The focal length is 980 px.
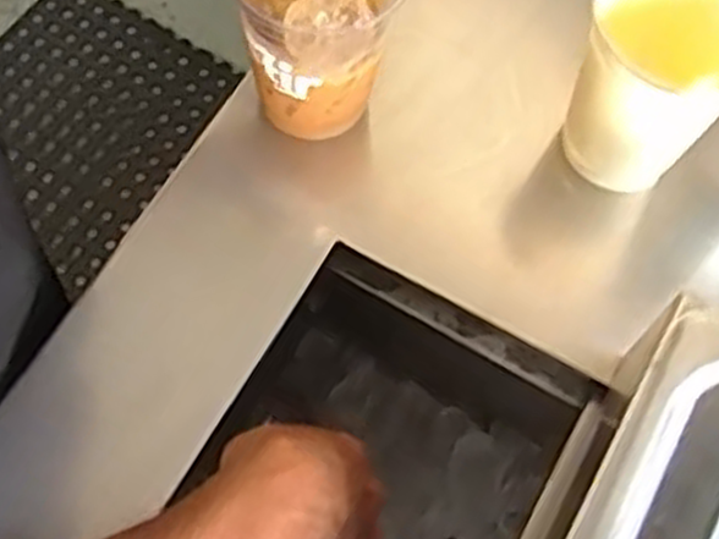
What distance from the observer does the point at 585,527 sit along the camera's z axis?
39.3cm

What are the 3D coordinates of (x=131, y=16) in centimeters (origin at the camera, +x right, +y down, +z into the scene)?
(-36.7, -40.7, 155.9)

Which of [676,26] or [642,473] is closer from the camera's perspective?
[642,473]

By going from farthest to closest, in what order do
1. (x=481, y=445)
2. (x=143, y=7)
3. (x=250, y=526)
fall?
(x=143, y=7)
(x=481, y=445)
(x=250, y=526)

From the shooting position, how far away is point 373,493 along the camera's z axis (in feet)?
1.592

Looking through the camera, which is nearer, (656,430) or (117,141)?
(656,430)

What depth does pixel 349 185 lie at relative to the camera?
0.613 meters

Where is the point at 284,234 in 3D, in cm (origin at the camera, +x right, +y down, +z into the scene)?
(-5.7, -2.7, 74.3)

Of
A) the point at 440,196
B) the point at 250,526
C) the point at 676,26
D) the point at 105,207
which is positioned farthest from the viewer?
the point at 105,207

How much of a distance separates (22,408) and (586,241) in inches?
16.11

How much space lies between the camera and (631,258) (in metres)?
0.580

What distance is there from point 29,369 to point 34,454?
6.1 cm

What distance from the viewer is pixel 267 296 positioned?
74.0 cm

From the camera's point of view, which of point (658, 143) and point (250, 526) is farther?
point (658, 143)

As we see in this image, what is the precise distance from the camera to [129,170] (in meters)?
1.444

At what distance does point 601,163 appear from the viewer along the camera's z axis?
0.544 m

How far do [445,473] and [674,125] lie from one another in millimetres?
292

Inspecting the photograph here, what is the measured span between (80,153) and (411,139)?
97.7 centimetres

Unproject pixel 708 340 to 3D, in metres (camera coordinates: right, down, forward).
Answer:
(0.151, 0.031, 0.425)

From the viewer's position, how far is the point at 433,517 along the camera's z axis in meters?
0.655

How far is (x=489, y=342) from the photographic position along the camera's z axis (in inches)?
22.21

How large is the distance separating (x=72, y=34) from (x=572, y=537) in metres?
1.350

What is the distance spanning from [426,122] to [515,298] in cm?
12.3
